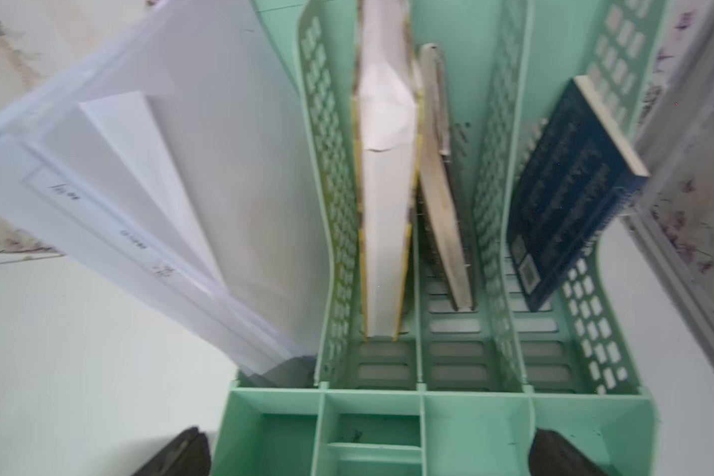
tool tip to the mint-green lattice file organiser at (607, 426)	0.29 m.
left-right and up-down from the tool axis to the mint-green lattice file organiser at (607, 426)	Right by 0.21 m, then down by 0.16 m.
